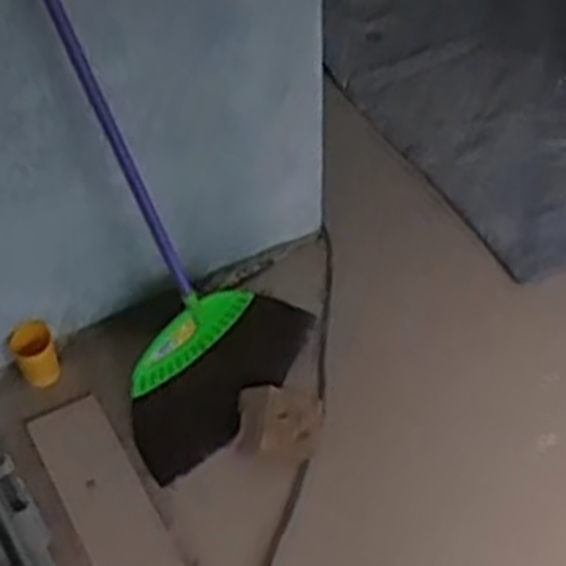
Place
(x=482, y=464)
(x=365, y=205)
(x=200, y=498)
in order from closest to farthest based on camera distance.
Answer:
1. (x=200, y=498)
2. (x=482, y=464)
3. (x=365, y=205)

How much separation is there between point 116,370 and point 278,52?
561 millimetres

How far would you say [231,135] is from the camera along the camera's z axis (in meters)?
1.670

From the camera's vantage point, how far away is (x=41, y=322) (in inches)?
64.33

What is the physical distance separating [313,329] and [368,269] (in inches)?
6.56

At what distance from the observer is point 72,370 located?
5.486 feet

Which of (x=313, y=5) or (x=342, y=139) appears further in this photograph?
(x=342, y=139)

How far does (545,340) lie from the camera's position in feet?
5.869

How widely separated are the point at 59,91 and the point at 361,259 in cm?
65.2

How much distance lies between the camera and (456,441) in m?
1.670

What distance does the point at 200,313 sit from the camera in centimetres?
158.1

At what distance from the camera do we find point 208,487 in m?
1.496

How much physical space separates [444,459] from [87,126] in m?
0.763

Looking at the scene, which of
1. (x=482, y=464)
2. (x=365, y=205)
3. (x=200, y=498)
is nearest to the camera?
(x=200, y=498)

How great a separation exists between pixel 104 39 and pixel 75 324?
45.3cm

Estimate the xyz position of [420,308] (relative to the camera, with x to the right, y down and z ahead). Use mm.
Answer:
(241, 44, 1792)

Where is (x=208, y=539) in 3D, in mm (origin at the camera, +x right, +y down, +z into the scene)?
(-102, 359, 1466)

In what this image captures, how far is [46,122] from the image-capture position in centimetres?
139.7

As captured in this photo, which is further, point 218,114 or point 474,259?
point 474,259

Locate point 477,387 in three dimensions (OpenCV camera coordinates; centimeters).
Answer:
(32.6, 17.6, 171.1)

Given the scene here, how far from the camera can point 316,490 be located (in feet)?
5.222

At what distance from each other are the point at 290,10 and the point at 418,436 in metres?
0.700
